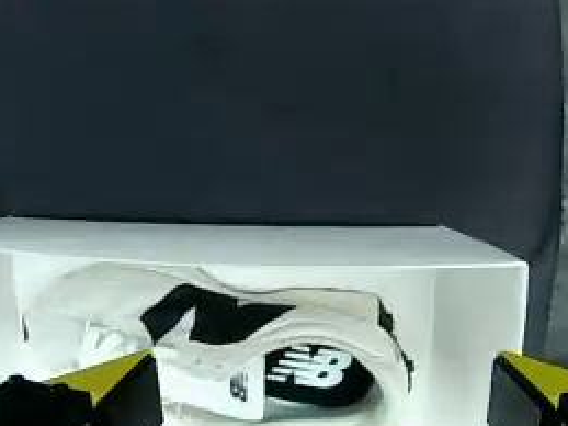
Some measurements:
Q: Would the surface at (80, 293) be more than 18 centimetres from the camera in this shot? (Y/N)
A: Y
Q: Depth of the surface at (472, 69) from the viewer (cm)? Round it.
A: About 35 centimetres.
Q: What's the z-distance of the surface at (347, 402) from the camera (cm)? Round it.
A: Somewhere near 32 centimetres.
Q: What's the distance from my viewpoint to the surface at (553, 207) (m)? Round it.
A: 0.36 metres or so.
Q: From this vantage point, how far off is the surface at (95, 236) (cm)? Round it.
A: 28 centimetres, roughly.
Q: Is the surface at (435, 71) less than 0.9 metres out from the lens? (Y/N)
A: Y
